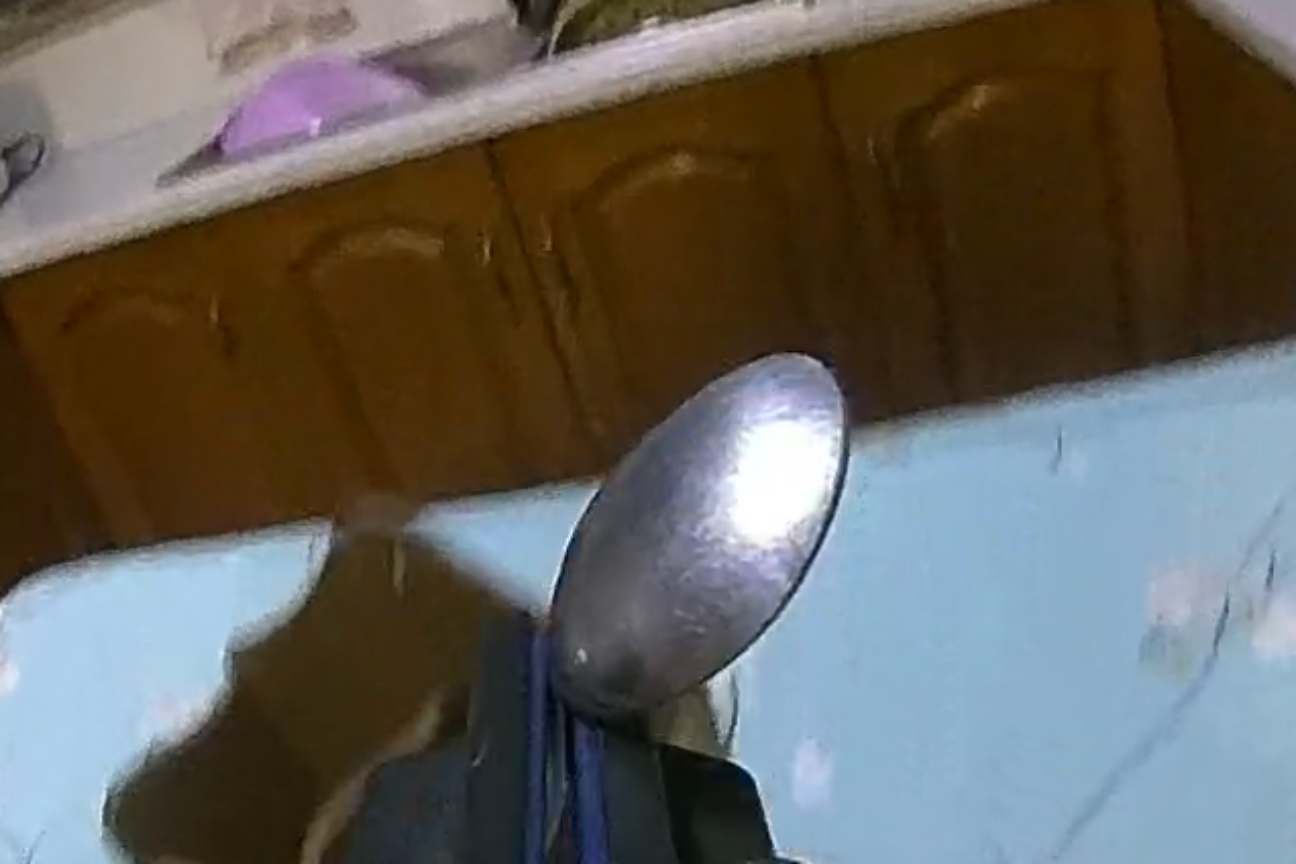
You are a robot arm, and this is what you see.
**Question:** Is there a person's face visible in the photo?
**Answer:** No, there is no face visible in the photo.

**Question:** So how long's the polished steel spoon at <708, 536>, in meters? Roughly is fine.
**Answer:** 0.04

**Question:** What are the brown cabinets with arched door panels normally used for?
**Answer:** Storing household items

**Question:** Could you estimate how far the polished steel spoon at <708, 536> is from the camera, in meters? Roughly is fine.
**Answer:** 0.10

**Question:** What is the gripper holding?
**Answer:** A shiny metal spoon

